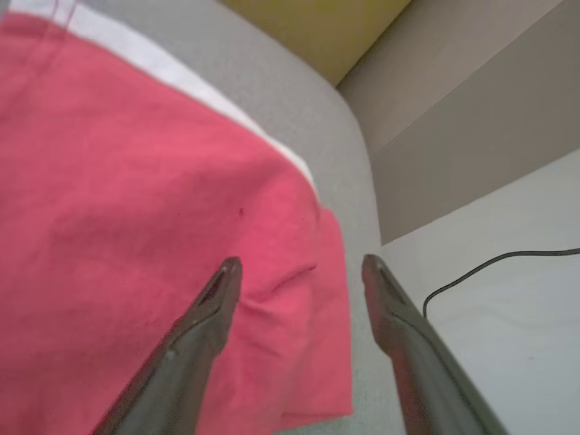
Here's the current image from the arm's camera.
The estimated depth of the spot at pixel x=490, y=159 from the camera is 432 millimeters.
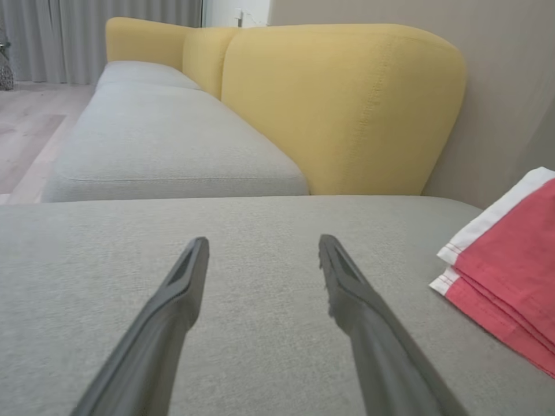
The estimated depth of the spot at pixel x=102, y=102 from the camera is 897 millimeters.
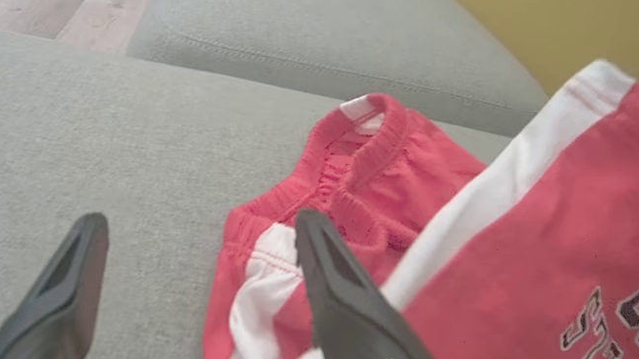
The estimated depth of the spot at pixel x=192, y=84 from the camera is 369 millimeters.
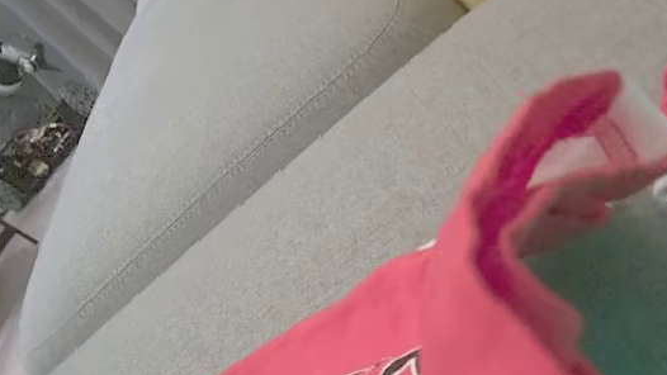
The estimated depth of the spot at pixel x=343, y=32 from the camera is 580 millimeters.
